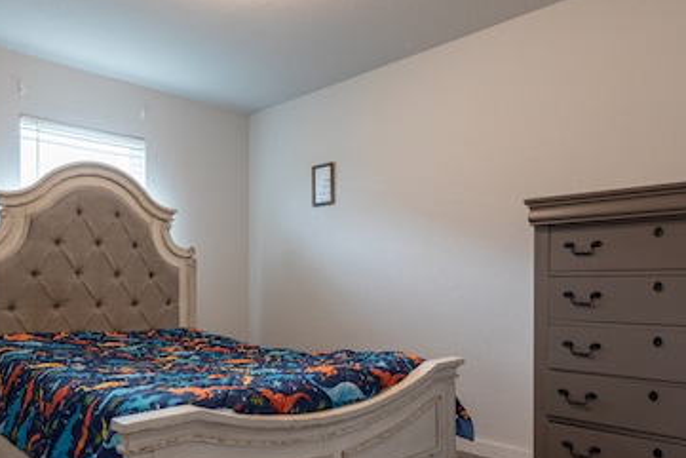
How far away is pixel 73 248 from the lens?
3.05m

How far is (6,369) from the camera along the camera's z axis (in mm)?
2115

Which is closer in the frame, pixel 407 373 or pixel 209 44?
pixel 407 373

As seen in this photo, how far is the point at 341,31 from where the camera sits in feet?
10.5

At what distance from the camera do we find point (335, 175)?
3934 mm

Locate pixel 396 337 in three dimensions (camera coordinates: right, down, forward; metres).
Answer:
(0.32, 0.71, 3.53)

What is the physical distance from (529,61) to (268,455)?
2540 mm

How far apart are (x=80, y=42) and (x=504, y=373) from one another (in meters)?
3.07

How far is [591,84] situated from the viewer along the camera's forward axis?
299 cm

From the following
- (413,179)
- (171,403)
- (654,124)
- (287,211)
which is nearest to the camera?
(171,403)

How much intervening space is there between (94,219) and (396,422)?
2234 mm

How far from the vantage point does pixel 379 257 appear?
144 inches

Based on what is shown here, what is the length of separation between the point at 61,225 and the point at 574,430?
2.88 metres

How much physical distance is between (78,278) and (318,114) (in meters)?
2.08

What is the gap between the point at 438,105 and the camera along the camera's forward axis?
3.49 meters

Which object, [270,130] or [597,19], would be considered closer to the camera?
[597,19]

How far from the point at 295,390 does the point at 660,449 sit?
4.90 feet

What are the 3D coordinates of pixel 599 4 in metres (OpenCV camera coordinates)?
(1.20, -1.07, 2.99)

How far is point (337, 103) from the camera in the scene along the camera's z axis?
13.0 feet

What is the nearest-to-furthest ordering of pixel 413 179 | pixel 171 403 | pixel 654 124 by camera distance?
pixel 171 403, pixel 654 124, pixel 413 179

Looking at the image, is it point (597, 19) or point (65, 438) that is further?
point (597, 19)

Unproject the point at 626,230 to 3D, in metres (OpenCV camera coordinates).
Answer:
(1.11, 0.02, 2.40)

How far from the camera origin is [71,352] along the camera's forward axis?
2363 mm
